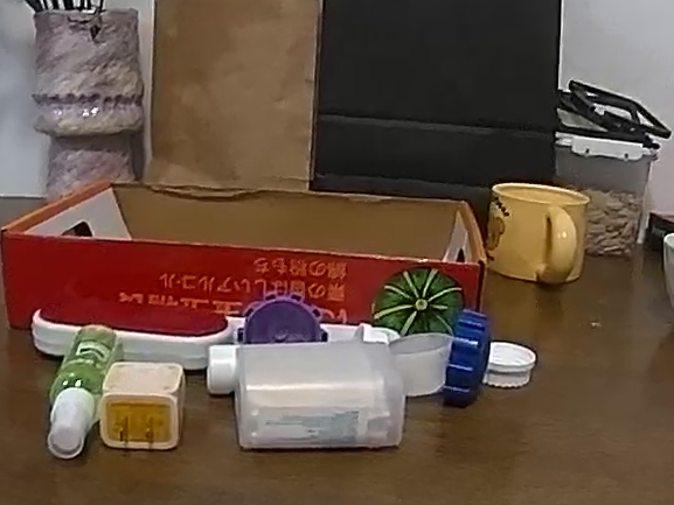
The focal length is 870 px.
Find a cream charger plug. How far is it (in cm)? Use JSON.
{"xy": [143, 407], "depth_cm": 43.7}
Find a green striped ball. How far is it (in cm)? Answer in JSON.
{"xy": [417, 302], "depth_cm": 55.3}
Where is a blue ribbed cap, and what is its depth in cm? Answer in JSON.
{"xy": [470, 355], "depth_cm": 48.9}
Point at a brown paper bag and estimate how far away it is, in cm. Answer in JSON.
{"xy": [234, 90], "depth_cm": 97.4}
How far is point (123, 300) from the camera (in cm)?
59.1
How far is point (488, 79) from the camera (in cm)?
85.2
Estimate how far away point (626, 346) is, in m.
0.61
